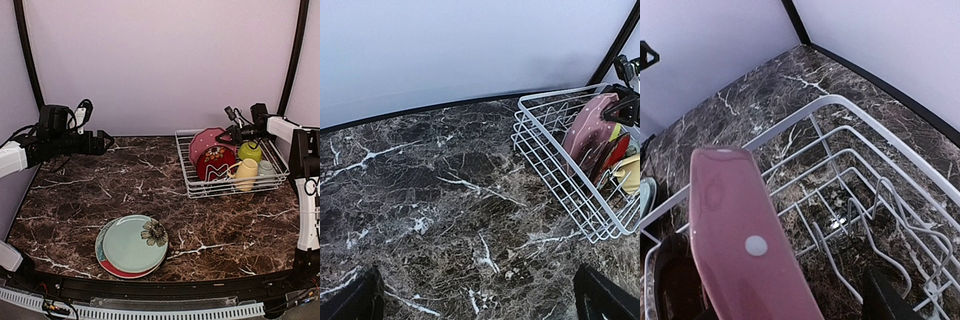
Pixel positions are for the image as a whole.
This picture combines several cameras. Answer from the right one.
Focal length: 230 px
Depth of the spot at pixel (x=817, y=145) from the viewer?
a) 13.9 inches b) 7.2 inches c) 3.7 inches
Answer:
a
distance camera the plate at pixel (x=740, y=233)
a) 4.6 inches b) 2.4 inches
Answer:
b
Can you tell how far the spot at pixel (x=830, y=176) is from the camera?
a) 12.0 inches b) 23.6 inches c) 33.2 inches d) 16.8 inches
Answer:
a
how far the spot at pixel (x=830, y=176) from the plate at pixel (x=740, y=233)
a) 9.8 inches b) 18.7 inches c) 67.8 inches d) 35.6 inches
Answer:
a
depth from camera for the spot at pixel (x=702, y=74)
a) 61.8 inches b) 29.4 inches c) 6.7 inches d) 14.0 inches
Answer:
b
